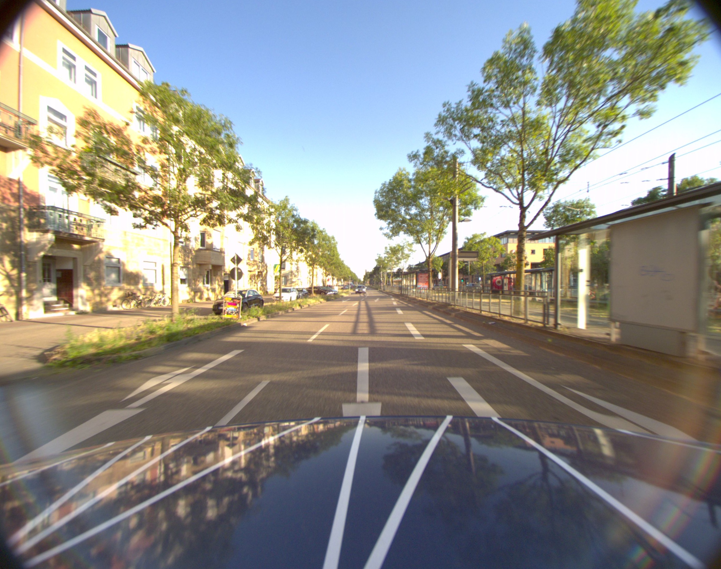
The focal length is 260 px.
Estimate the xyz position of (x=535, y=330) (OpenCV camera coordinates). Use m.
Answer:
(4.84, 1.27, 7.00)

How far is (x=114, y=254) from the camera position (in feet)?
52.1

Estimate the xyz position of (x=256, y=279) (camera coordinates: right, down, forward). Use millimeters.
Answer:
(-14900, -713, 37022)

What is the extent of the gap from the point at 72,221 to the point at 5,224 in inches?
104

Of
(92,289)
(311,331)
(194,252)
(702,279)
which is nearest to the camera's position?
(702,279)

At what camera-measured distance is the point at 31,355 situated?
6.59 m

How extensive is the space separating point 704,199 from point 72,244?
73.2 feet

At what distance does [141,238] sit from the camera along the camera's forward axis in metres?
17.8

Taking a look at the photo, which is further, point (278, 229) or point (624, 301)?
point (278, 229)

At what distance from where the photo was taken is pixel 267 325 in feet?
36.0

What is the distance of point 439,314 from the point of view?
42.9 feet

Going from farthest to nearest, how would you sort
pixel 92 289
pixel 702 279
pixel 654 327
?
1. pixel 92 289
2. pixel 654 327
3. pixel 702 279

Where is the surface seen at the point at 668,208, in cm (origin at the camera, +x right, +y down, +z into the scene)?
(482, -119, 397)

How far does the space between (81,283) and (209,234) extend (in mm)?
11035

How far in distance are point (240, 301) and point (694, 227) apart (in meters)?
12.1

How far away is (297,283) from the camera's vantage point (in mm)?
61444

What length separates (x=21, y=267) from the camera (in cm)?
1156

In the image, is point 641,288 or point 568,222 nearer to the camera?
point 641,288

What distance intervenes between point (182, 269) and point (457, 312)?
73.6 ft

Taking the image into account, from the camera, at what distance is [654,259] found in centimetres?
410

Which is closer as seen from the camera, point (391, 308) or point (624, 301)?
point (624, 301)

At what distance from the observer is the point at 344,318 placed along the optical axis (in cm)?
1257

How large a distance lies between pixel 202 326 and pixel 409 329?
7894 millimetres
